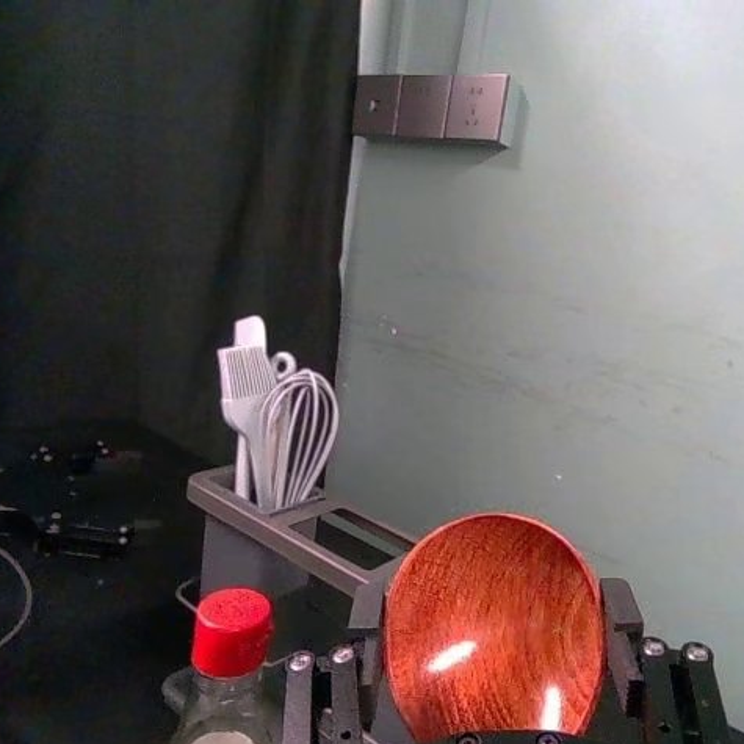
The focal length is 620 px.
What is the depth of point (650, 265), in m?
0.771
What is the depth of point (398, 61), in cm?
92.3
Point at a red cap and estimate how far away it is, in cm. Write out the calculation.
Location: (234, 627)
Opposite edges: (194, 629), (270, 637)
Size in the image = sqrt((270 - 194)^2 + (637 - 629)^2) = 76 px
True size ≈ 2.9 cm
Distance from the camera = focal length * true size / size in the image = 620 * 2.9 / 76 = 23.7 cm
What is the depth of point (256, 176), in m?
0.918
